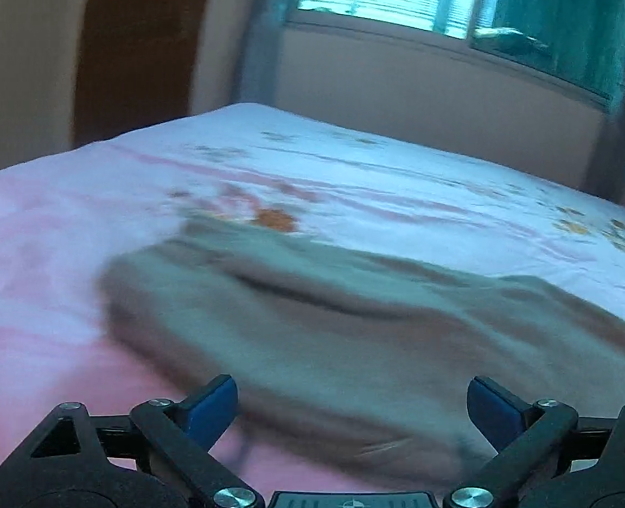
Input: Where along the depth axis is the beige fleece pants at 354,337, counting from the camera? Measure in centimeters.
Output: I'd estimate 24.8 centimeters.
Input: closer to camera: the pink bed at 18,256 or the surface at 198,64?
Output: The nearer one is the pink bed at 18,256.
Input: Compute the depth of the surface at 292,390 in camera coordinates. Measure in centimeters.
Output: The camera is 19.3 centimeters from the surface at 292,390.
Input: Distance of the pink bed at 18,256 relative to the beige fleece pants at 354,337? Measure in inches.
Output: They're about 11.0 inches apart.
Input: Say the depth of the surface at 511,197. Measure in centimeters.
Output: Its depth is about 76.7 centimeters.
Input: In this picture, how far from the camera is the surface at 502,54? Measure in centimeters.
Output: Looks like 154.8 centimeters.
